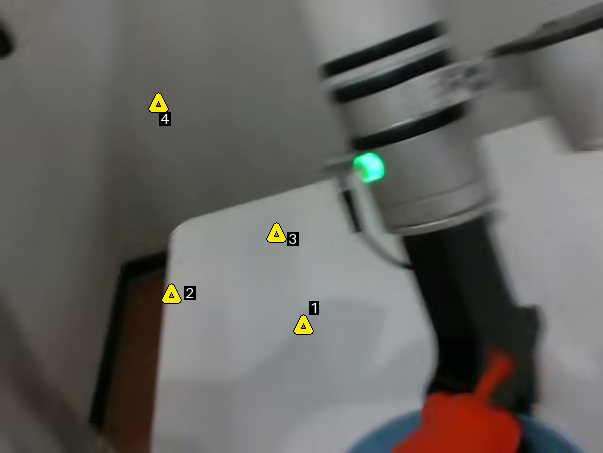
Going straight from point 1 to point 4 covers 84 centimetres.
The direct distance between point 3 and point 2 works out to 13 centimetres.
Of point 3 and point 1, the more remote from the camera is point 3.
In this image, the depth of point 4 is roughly 122 centimetres.
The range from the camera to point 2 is 61 centimetres.
